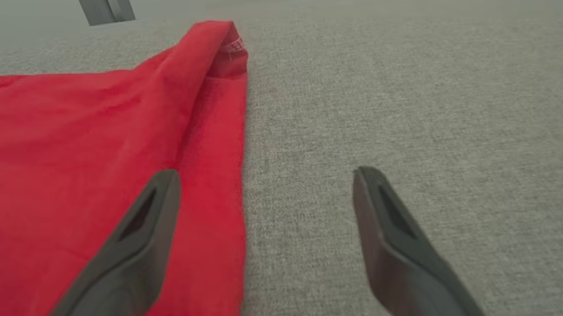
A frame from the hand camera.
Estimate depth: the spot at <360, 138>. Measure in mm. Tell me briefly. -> That's 190mm.
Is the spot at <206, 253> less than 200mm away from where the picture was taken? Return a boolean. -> True
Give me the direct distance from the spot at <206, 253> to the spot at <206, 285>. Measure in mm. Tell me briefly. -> Close to 12mm.
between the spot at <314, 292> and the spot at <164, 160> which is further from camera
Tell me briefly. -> The spot at <164, 160> is the farther one.
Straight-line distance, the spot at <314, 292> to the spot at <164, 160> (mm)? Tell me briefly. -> Roughly 76mm.
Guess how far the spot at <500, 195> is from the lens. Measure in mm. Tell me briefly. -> It's roughly 163mm from the lens.
